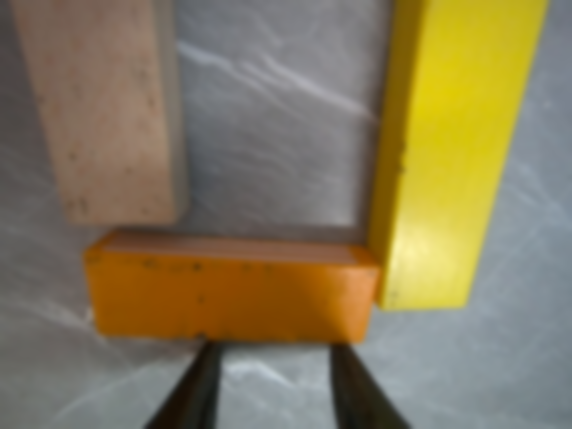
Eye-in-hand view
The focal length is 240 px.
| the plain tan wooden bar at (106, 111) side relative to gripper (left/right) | left |
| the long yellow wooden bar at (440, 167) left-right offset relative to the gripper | right by 4.4 centimeters |
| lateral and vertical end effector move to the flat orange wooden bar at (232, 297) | left by 1.4 centimeters and up by 3.3 centimeters |
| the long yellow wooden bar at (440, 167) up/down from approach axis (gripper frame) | up by 6.8 centimeters |
